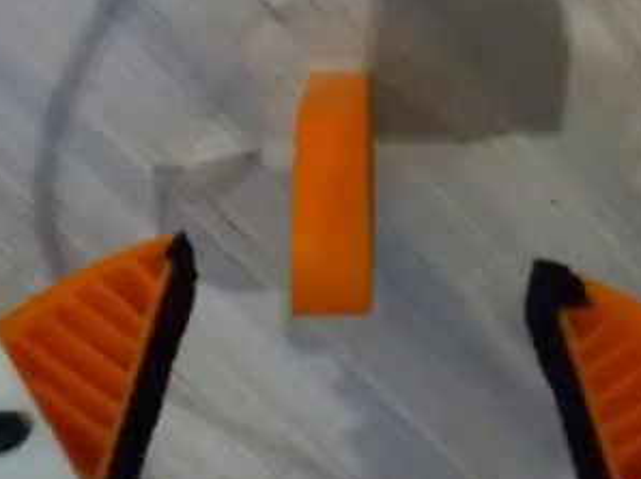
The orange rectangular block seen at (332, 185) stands 8.8 centimetres high.
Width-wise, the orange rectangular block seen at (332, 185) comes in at 1.9 centimetres.
